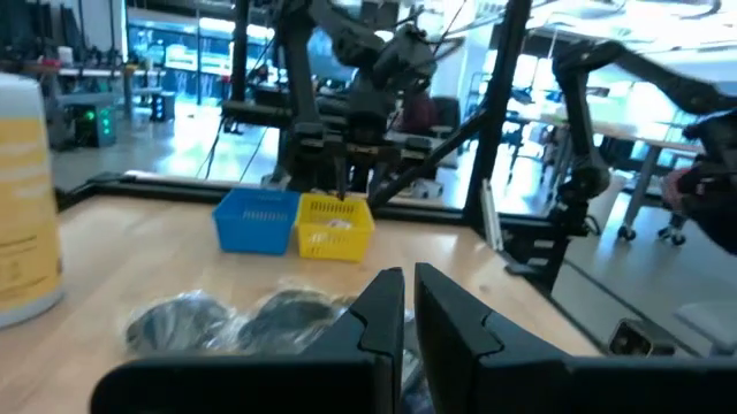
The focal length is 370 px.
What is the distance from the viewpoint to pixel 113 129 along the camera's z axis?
4107 mm

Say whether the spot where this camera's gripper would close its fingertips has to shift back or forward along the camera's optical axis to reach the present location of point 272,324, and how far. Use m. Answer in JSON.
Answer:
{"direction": "forward", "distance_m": 0.267}

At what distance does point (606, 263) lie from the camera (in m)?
2.896

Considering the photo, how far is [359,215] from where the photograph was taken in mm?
659

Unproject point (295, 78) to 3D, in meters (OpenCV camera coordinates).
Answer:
(-0.138, -0.241, 0.676)

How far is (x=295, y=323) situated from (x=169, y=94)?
15.889 ft

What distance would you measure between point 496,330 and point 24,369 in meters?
0.392

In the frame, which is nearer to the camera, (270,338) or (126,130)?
(270,338)

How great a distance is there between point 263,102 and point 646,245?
3726 mm

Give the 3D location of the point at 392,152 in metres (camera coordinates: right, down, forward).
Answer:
(0.027, -0.077, 0.487)

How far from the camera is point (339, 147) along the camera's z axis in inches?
18.80

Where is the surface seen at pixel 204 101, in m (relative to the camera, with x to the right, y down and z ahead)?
(-1.989, -1.310, 4.419)

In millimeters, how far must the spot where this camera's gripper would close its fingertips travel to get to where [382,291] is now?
25

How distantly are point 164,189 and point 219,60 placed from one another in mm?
4209

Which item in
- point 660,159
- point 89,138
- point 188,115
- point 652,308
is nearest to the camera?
point 652,308

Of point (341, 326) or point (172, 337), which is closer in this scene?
point (341, 326)

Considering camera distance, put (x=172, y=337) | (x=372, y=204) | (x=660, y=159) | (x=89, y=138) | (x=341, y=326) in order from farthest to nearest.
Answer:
1. (x=89, y=138)
2. (x=660, y=159)
3. (x=372, y=204)
4. (x=172, y=337)
5. (x=341, y=326)

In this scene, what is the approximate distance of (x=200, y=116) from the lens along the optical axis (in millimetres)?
4547

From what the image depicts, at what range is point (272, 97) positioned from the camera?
1.215m

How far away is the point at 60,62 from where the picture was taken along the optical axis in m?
3.848

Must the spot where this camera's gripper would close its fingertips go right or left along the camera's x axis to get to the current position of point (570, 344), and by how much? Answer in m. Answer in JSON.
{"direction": "right", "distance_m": 0.218}

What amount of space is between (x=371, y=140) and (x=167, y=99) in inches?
187.37

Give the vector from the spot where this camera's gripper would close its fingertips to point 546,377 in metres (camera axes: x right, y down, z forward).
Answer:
(0.009, -0.001, -0.069)

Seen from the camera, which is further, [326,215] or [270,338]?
[326,215]

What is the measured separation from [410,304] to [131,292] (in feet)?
1.052

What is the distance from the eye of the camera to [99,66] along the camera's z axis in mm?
4075

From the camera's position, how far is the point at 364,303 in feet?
0.259
